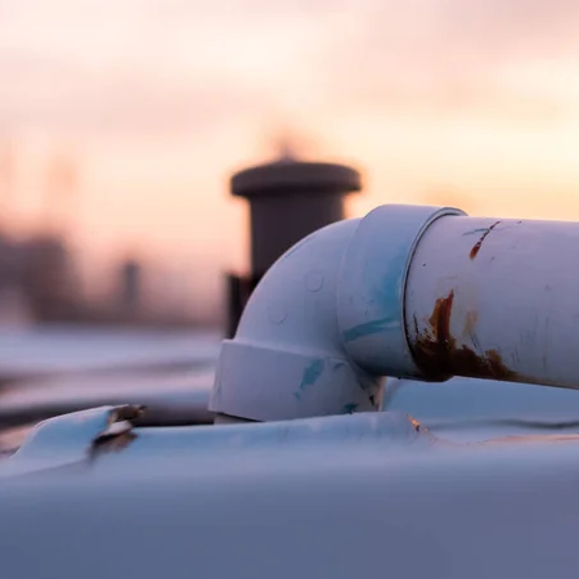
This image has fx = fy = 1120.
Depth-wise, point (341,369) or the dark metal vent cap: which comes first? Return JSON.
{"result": "point (341,369)"}
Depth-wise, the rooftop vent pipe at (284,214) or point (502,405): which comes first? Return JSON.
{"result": "point (502,405)"}
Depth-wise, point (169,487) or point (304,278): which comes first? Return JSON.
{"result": "point (169,487)"}
